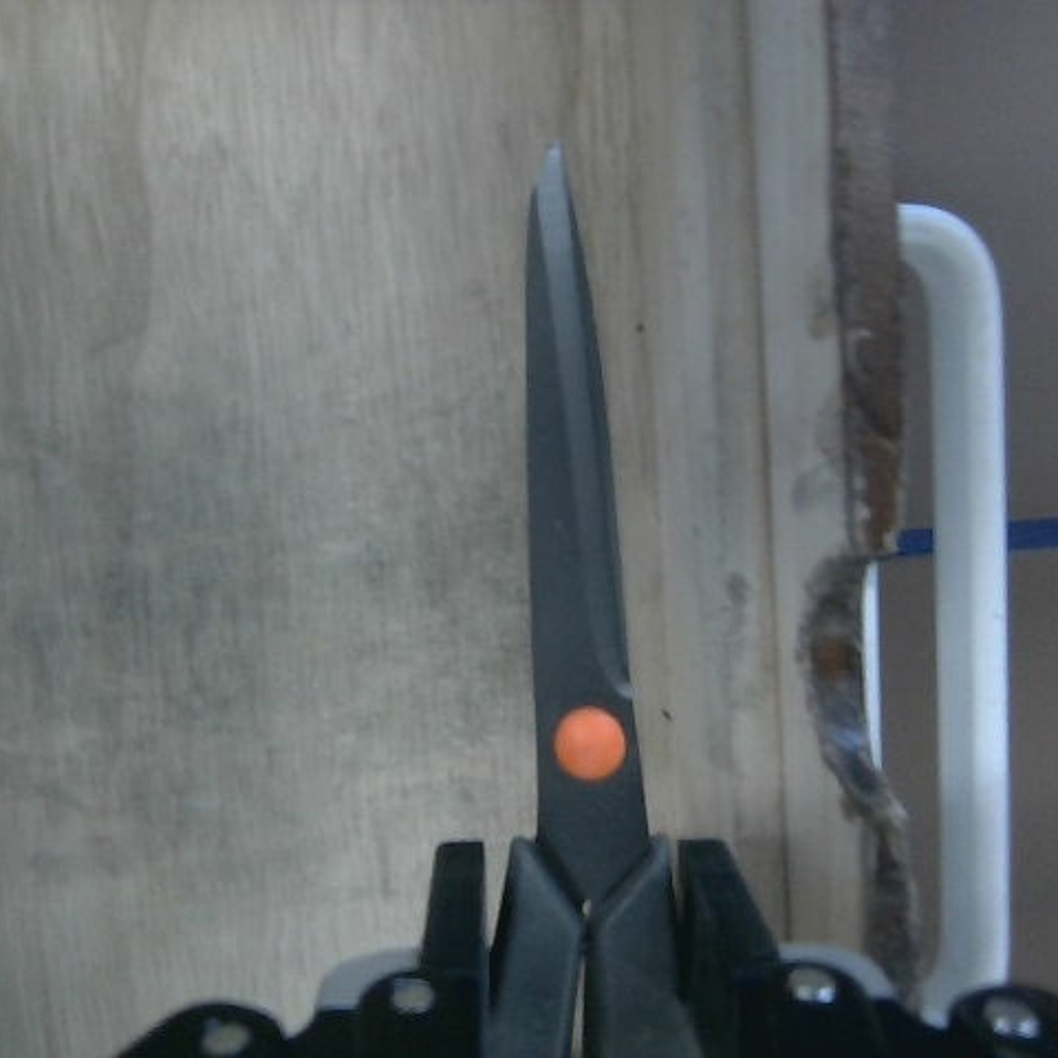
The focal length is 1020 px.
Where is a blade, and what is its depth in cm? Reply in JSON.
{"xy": [591, 816], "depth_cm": 14.9}
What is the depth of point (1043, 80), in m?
0.324
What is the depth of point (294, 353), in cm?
20.9
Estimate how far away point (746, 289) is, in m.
0.188
